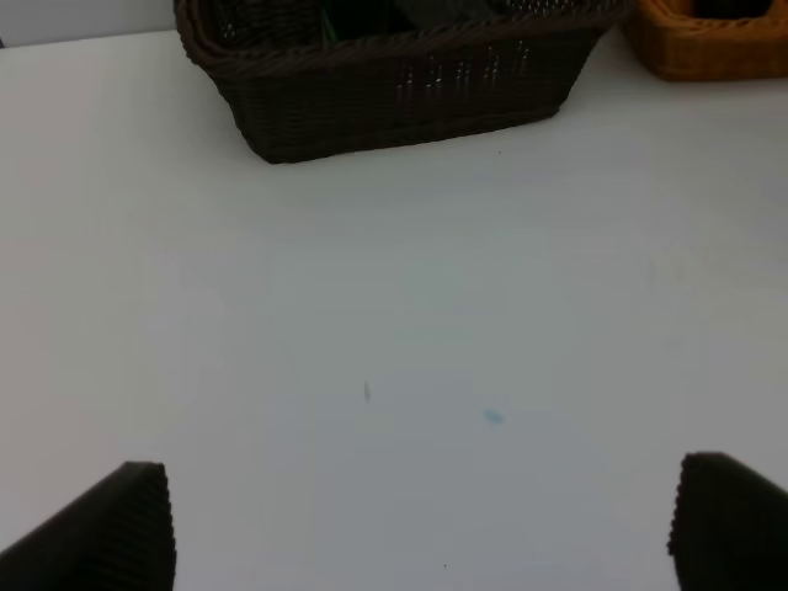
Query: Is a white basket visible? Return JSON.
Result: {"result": false}
Query: In end-effector terms, how much left/right and up/down until the tool tip points at the dark basket at 394,88 in centimetres? Return JSON. Use signs: + is right and down.
Result: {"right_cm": -0.5, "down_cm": -1.0}
